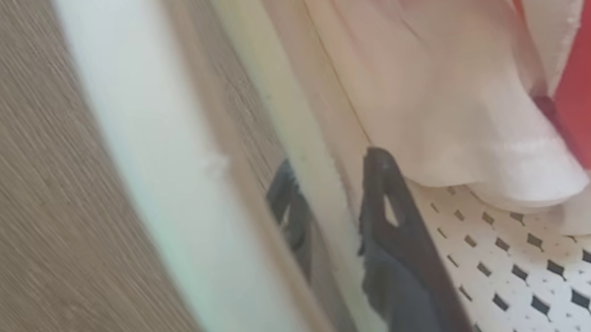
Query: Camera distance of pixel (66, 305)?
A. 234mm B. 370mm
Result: B
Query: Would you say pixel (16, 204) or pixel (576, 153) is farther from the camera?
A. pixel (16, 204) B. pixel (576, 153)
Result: A
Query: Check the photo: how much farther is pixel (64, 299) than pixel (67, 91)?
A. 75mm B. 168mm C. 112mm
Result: A
